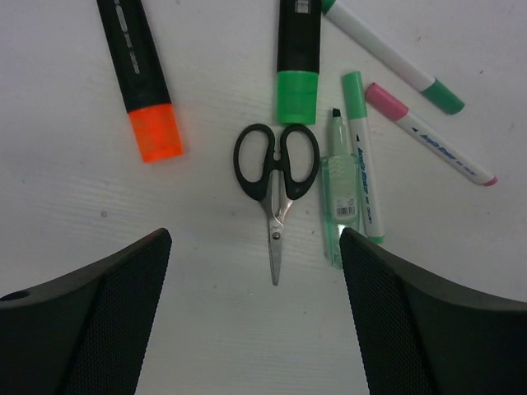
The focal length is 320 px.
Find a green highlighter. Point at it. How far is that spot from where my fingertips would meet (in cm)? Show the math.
Where the fingertips would meet: pixel (250, 253), depth ≈ 14.8 cm
Green highlighter: pixel (341, 183), depth ≈ 22.0 cm
Ahead = object depth − fingertip depth = 22.0 − 14.8 = 7.2 cm
Right of the fingertips ≈ 5.8 cm
Down from the fingertips ≈ -3.6 cm
Straight-line distance = √(ahead² + right² + down²) = √(7.2² + 5.8² + (-3.6)²) = 9.9 cm
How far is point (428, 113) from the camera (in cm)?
23.0
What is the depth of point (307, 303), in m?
0.244
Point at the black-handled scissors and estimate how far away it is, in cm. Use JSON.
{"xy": [258, 189], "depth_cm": 21.9}
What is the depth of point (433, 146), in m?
0.231
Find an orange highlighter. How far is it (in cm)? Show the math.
Pixel: (128, 36)
Edges: (118, 83), (161, 71)
Apparent span = √((161 − 118)² + (83 − 71)²) = 45 px
Physical span ≈ 2.6 cm
Distance from the camera = focal length × physical span ÷ apparent span = 320 × 2.6 ÷ 45 = 18.5 cm
